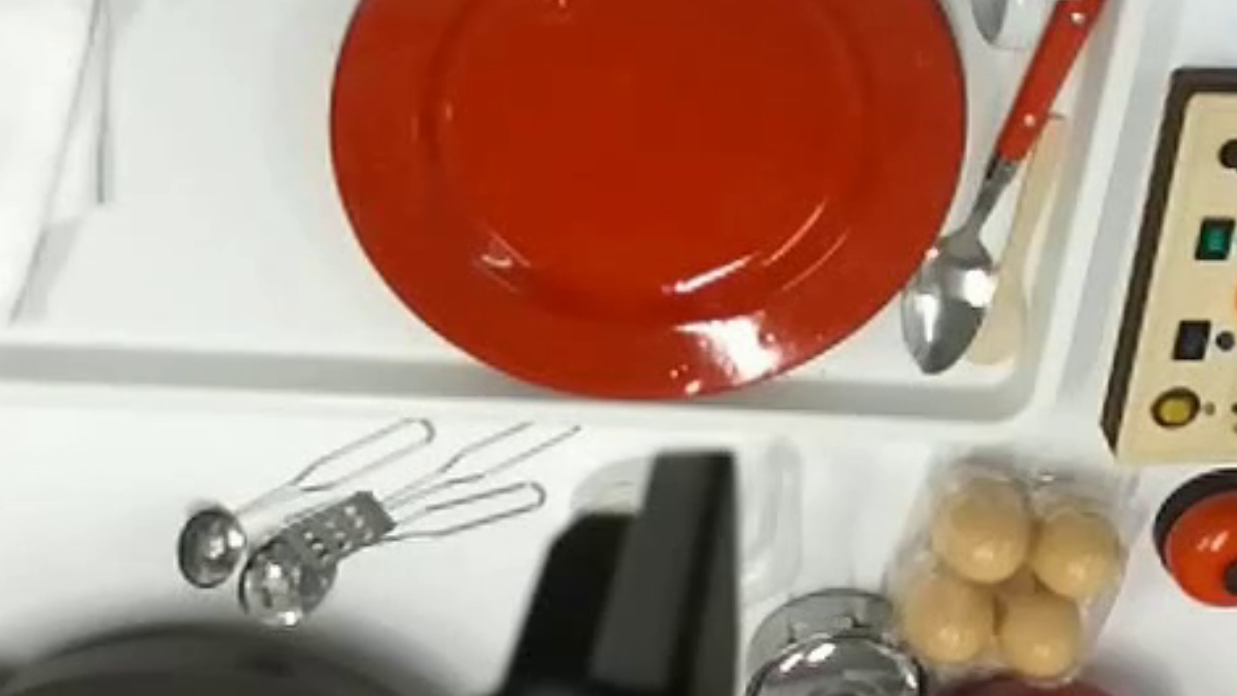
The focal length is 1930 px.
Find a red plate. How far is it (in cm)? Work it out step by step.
Position in the image: (647, 124)
Endpoints: (332, 122), (962, 122)
Span in the image = 962 - 332 = 630 px
Real span ~ 25.1 cm
Depth = focal length * real span / span in the image = 1930 * 25.1 / 630 = 76.9 cm
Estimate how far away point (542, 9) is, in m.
0.752
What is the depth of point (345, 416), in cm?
85.8
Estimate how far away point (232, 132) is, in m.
0.773
